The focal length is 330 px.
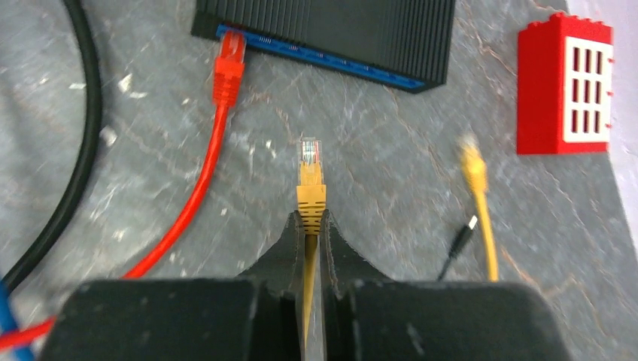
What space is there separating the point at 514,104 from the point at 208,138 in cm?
23.2

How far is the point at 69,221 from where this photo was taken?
140 mm

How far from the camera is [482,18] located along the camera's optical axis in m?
0.235

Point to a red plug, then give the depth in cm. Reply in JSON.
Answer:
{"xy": [228, 64], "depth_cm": 15.0}

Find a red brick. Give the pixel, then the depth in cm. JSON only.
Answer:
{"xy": [560, 83], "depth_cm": 22.6}

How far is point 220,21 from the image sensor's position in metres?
0.142

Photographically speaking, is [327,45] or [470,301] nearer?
[470,301]

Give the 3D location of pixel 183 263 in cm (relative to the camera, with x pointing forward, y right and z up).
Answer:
(16.2, -6.7, -4.1)

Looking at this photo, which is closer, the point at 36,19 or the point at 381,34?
the point at 36,19

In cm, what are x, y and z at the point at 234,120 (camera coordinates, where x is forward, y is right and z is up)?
(16.9, -4.3, 3.2)

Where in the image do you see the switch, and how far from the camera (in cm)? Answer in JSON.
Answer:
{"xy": [331, 37], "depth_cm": 16.0}

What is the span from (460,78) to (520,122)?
0.067 meters

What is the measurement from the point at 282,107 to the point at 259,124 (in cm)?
1.6

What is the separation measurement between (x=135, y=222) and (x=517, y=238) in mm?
276

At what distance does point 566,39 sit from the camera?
0.737 feet

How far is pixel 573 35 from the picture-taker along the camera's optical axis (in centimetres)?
22.7

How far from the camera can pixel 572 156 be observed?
0.948 ft

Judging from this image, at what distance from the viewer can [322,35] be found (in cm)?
15.8

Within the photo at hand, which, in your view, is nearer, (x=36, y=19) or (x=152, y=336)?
(x=152, y=336)

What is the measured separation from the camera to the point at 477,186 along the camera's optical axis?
0.237 m
